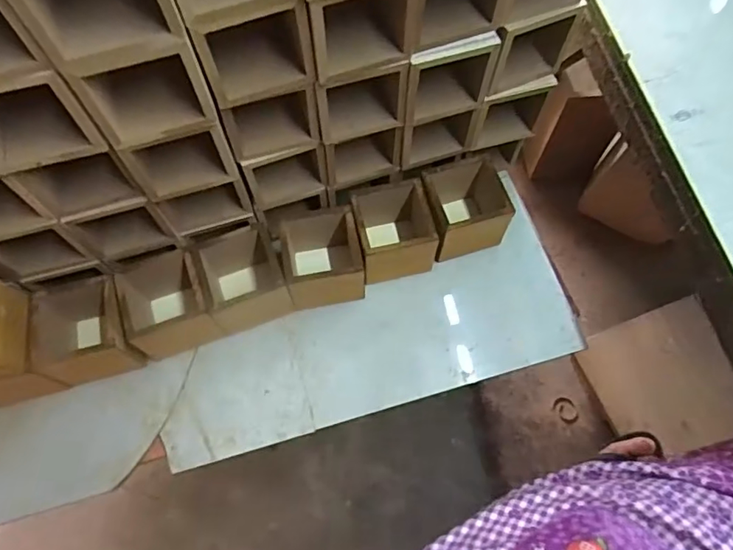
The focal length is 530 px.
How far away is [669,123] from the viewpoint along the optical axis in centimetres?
49.3

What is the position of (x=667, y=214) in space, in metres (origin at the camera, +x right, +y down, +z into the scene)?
(0.284, -0.058, 0.501)

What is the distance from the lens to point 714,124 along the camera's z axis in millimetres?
495

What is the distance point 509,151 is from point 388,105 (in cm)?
25.3

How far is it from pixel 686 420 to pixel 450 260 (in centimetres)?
72.8

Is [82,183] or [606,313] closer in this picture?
[82,183]

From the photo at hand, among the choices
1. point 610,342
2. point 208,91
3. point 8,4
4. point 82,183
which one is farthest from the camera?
point 610,342

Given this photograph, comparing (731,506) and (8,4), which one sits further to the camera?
(731,506)

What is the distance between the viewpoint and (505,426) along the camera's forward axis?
1.122m

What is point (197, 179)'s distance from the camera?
0.536m

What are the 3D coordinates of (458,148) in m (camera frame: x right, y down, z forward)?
(0.114, -0.158, 0.659)

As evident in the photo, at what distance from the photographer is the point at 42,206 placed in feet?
1.674

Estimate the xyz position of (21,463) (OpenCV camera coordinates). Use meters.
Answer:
(-0.390, 0.213, 0.598)

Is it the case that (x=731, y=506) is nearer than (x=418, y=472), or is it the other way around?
(x=731, y=506)

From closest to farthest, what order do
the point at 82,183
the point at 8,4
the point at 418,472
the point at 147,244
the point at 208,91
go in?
the point at 8,4 → the point at 208,91 → the point at 82,183 → the point at 147,244 → the point at 418,472

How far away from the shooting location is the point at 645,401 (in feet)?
3.752

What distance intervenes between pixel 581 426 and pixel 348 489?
507 mm

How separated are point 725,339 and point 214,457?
53.3 cm

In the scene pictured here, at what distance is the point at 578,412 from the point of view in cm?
113.6

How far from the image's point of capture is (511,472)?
1095 millimetres

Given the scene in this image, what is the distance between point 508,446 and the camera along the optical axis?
3.644 feet

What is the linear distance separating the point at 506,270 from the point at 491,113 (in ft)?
0.677

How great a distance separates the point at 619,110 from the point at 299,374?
1.515 ft
